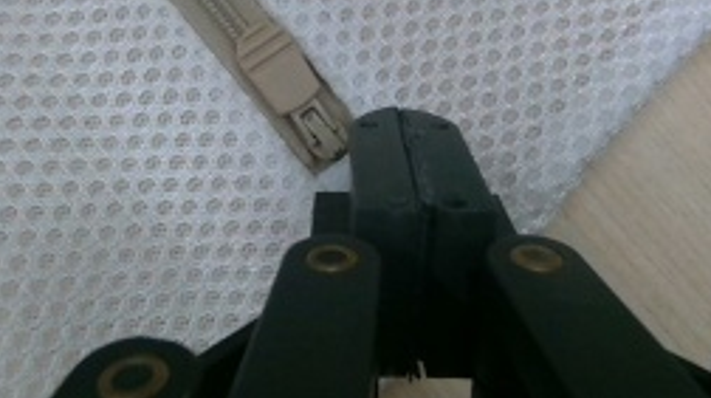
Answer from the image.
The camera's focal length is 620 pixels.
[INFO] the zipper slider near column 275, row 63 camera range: 0.101 m.
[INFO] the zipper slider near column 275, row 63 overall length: 0.026 m.
